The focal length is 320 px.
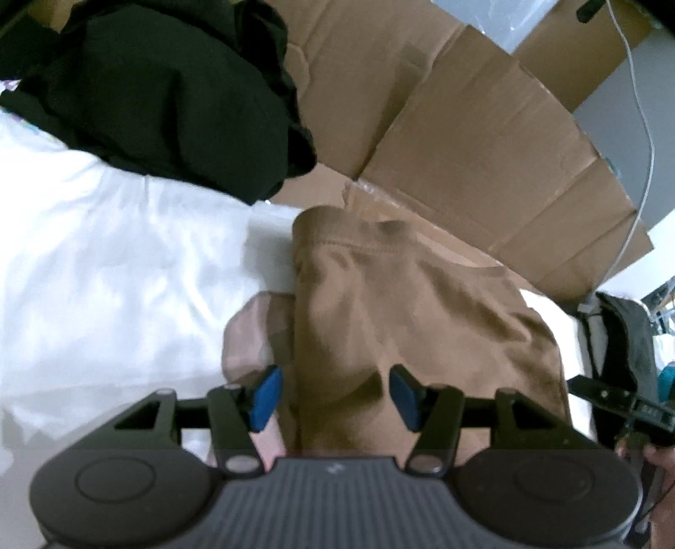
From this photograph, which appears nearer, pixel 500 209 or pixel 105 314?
pixel 105 314

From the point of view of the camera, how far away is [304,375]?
0.154 meters

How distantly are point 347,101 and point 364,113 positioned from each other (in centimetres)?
2.2

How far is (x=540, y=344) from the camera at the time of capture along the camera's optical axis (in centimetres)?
25.8

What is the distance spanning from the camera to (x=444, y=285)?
0.730 ft

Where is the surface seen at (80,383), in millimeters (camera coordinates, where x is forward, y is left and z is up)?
(110, 123, -42)

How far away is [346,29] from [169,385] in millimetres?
320

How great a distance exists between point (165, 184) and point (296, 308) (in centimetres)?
13.0

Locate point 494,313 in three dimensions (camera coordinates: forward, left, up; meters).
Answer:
(0.242, -0.138, -0.014)

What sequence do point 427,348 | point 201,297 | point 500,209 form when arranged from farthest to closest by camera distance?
1. point 500,209
2. point 427,348
3. point 201,297

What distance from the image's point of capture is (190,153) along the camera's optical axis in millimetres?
187

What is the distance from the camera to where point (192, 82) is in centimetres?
16.0

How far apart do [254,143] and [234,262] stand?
0.103 m

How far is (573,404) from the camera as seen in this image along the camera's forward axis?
0.995ft

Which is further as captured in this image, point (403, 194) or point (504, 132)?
point (403, 194)

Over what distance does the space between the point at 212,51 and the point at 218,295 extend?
18.4 centimetres

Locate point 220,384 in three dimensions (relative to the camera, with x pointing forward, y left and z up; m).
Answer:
(0.144, 0.057, -0.043)

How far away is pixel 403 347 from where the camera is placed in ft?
0.636

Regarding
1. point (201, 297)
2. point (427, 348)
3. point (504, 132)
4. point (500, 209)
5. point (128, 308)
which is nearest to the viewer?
point (128, 308)

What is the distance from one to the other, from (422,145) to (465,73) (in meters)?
0.095

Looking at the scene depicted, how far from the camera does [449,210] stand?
13.86 inches

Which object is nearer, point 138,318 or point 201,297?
point 138,318

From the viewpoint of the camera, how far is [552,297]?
1.423ft
